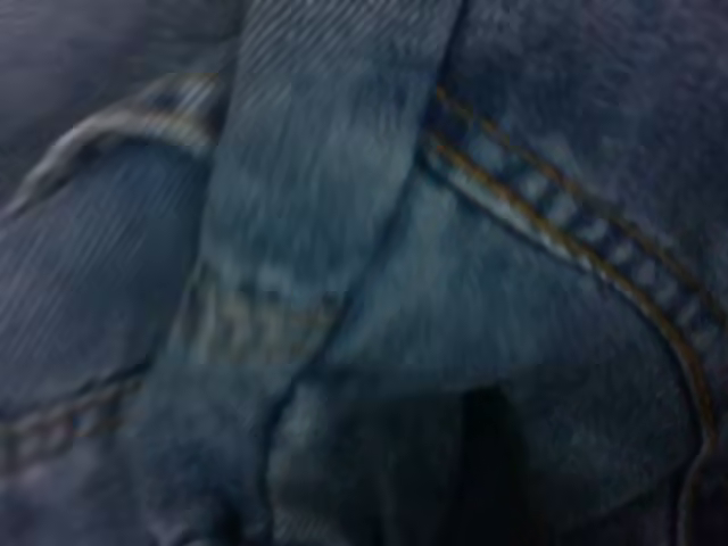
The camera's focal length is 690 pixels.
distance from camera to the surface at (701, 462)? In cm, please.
Estimated at 11.9 centimetres.

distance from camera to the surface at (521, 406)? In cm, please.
Estimated at 11.9 centimetres.

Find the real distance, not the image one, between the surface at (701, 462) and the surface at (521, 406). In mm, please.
That's roughly 32 millimetres.

